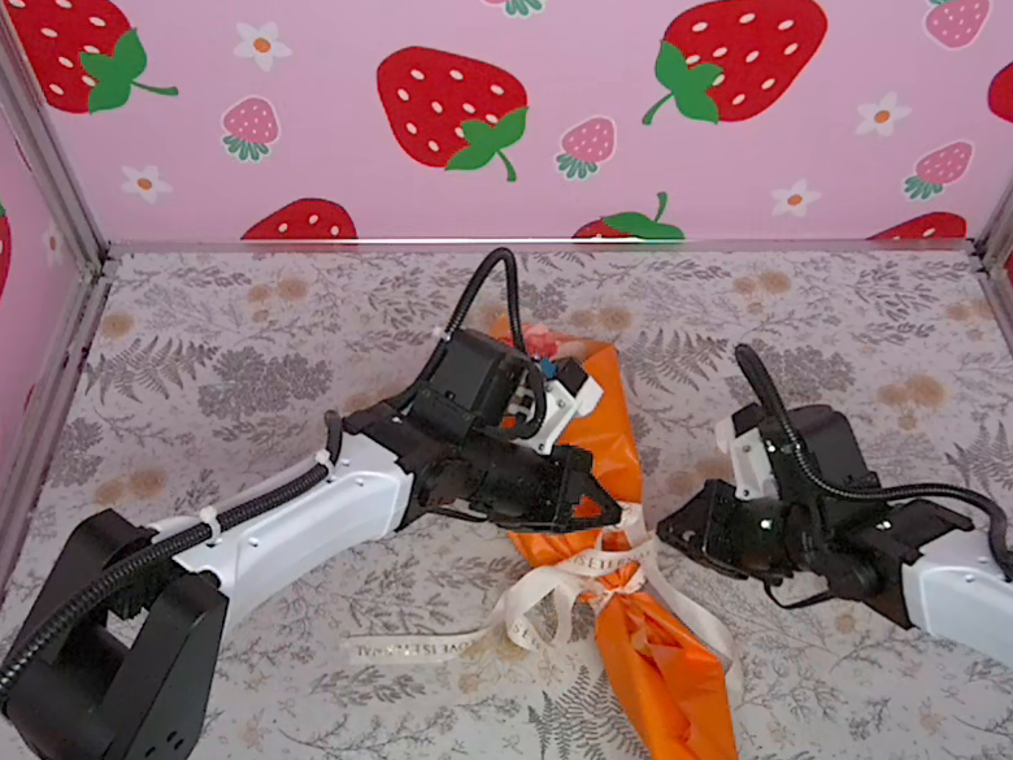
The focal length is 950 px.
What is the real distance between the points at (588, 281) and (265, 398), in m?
0.428
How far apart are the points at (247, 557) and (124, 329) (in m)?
0.734
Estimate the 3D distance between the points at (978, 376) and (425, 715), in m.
0.741
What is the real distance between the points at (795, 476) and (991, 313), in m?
0.632
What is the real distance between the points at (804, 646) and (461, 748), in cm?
33.9
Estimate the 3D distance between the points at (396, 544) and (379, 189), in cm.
47.0
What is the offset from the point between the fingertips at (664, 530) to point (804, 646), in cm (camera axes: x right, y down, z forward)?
13.9, 11.6, 2.8
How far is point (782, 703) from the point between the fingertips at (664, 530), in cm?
19.0
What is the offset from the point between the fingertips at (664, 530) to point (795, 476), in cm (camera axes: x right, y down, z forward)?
6.8, -7.5, -16.8
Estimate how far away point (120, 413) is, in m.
1.076
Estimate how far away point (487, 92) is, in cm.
110.6
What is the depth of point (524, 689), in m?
0.875
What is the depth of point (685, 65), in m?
1.079
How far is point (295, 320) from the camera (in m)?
1.163
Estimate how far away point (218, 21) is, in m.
1.042
